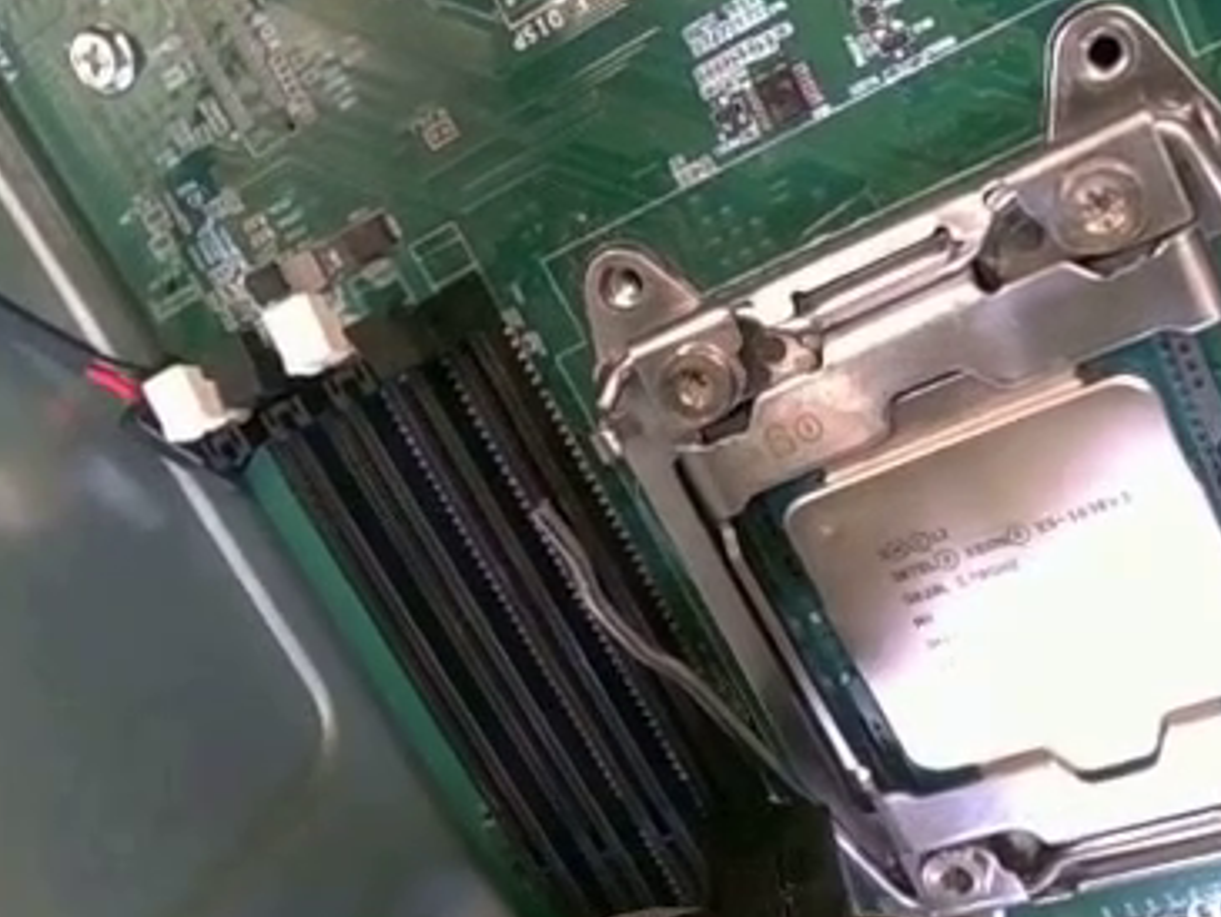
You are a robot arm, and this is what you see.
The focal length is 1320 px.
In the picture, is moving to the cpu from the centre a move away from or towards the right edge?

towards

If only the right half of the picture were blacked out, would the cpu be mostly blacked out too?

yes

